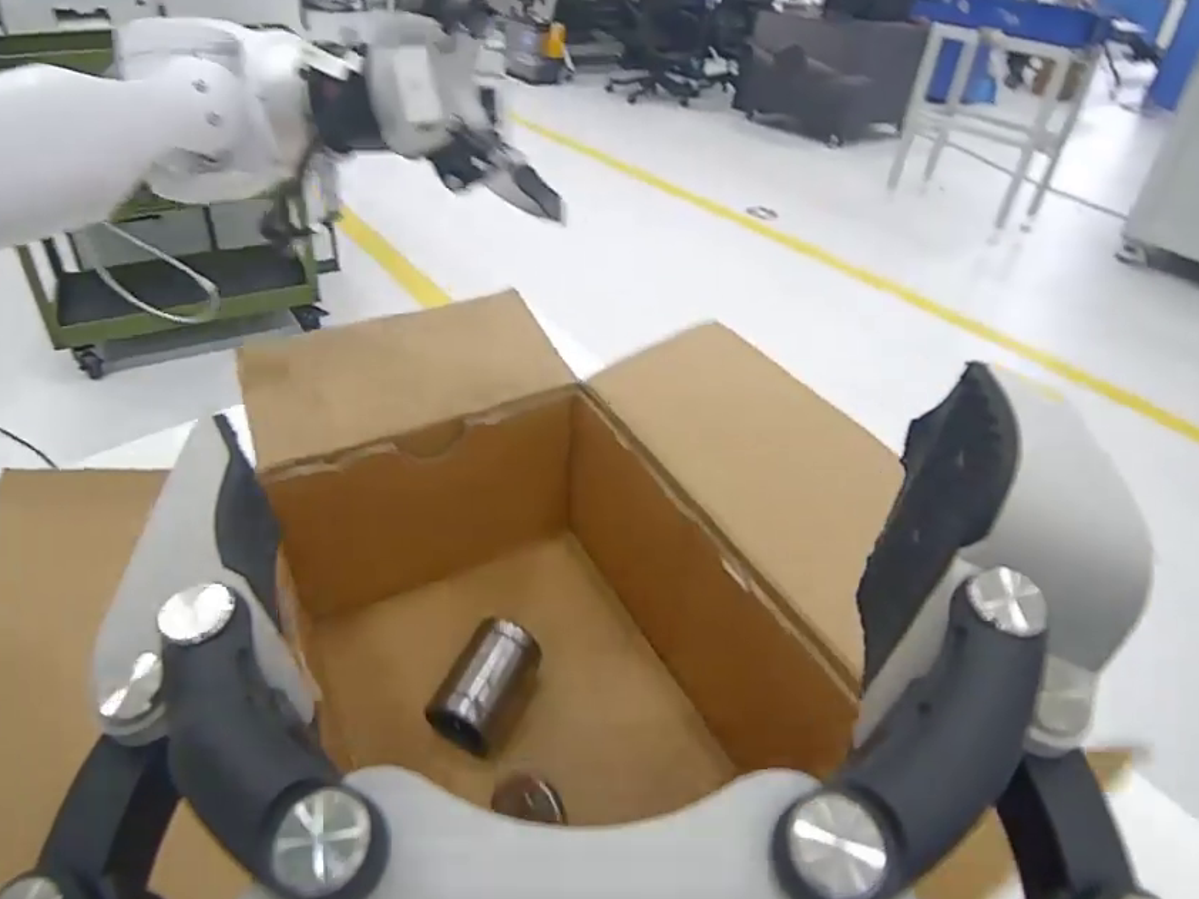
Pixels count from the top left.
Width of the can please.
5.5 centimeters

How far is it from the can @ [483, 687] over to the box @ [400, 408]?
18.8 centimeters

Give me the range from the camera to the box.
46.3 centimeters

